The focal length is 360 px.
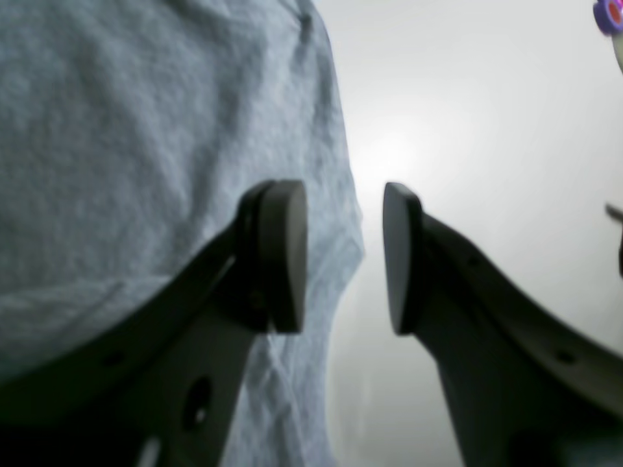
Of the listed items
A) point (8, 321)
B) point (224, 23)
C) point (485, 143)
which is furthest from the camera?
point (485, 143)

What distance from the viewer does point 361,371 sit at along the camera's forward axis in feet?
0.766

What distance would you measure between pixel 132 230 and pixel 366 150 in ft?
0.523

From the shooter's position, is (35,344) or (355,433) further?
(355,433)

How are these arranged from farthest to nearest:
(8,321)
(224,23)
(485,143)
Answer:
(485,143) > (224,23) > (8,321)

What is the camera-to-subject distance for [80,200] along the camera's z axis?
177mm

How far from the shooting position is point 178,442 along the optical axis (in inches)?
2.60

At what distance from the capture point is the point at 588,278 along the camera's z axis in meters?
0.371

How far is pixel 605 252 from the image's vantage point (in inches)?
15.42

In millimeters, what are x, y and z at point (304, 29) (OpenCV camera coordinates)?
(-4, -139, 244)

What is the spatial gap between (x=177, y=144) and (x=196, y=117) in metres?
0.020

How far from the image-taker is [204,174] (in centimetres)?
20.4

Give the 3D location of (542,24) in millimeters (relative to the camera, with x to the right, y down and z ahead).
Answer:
(279, -253, 402)

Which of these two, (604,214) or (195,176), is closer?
(195,176)

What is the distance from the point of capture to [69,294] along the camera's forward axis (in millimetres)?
170

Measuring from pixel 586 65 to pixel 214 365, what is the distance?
585mm

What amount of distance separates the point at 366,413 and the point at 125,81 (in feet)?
0.791

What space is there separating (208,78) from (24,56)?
0.083 m

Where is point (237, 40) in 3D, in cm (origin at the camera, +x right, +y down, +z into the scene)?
(-4.5, -11.8, 22.2)

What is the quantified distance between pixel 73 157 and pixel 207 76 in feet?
0.274

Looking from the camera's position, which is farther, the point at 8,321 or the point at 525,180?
the point at 525,180

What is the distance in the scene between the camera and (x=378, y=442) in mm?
233

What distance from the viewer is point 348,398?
0.227 m
